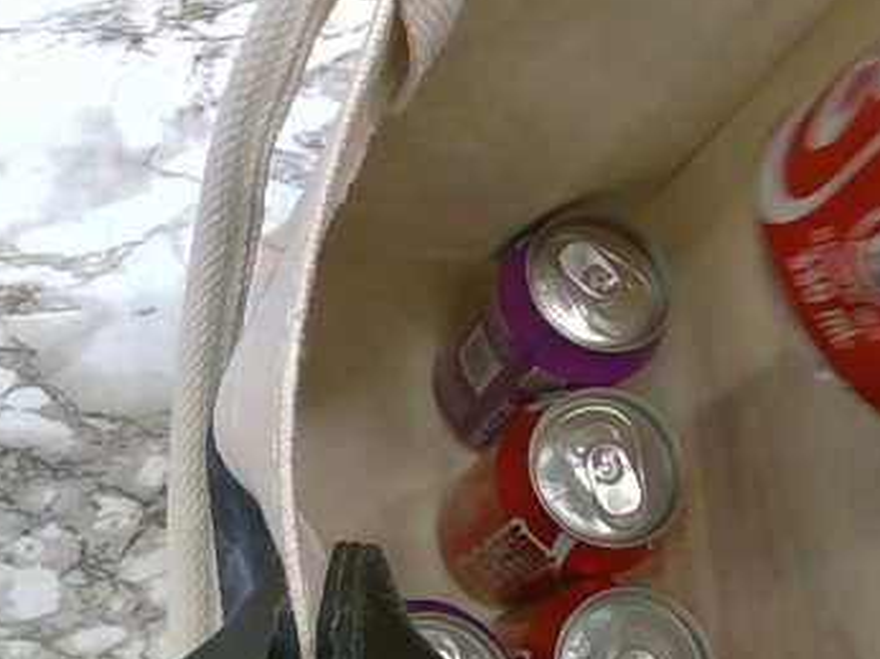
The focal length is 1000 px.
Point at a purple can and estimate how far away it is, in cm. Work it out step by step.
Location: (578, 306)
Opposite edges: (504, 253), (584, 386)
Span in the image = sqrt((584 - 504)^2 + (386 - 253)^2) = 155 px
Physical span ≈ 5.5 cm
Distance from the camera = focal length * physical span / span in the image = 1000 * 5.5 / 155 = 35.5 cm
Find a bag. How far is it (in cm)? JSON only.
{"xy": [606, 13], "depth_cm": 26.2}
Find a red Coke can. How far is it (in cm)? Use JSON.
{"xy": [611, 657], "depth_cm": 30.9}
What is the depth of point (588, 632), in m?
0.310
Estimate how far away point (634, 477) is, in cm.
32.6
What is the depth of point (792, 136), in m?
0.151
